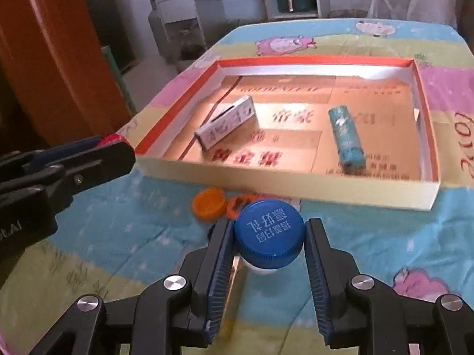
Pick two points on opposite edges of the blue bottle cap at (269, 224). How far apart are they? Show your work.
Physical size ≈ 3.0 cm
Opposite edges: (269, 199), (269, 269)
Apparent size = 269 − 199 = 70 px
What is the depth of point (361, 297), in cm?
6.8
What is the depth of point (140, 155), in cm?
30.6
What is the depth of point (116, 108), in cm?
39.8
